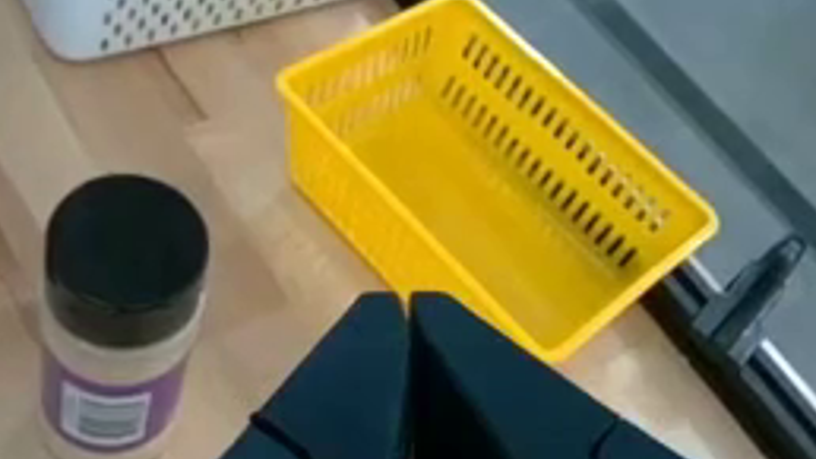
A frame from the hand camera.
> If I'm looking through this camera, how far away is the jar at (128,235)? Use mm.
281 mm
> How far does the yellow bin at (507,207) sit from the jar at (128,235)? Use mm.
220 mm
